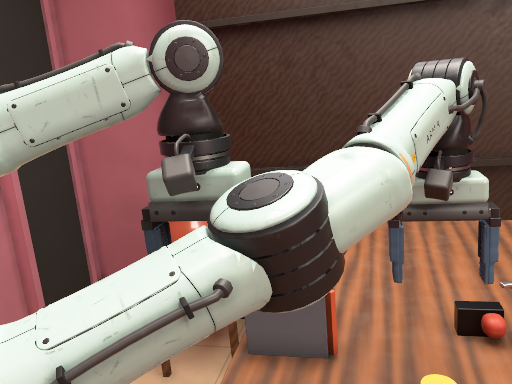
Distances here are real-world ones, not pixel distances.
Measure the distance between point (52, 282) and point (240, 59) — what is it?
1.55m

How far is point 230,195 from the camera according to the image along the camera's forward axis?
34.4 cm

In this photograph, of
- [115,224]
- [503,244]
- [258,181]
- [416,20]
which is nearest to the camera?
[258,181]

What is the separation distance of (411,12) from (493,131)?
0.62 metres

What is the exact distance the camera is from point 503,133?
1956 millimetres

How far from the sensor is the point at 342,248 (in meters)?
0.34

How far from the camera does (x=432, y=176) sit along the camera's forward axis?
0.46m

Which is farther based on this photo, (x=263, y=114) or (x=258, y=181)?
(x=263, y=114)

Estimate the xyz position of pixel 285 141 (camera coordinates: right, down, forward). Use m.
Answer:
(0.142, -0.243, 2.178)

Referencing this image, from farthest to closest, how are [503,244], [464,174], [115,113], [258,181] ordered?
[503,244], [464,174], [115,113], [258,181]

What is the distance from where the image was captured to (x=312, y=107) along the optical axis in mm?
2111

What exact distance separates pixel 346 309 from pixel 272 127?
1.41m

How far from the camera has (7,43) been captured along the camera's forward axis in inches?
86.36

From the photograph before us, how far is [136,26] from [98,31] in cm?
24.1

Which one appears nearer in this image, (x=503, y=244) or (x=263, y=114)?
(x=503, y=244)

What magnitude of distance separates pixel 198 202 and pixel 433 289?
674 mm

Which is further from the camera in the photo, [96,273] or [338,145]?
[96,273]

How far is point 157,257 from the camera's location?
1.074ft

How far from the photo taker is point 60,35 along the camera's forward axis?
266.3cm

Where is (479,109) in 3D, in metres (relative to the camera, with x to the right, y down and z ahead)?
(0.964, -0.356, 1.955)

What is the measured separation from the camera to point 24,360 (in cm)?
27.5

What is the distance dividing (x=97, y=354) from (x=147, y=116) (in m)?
2.50

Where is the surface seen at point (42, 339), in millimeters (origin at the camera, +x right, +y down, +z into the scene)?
(-133, 92, 283)
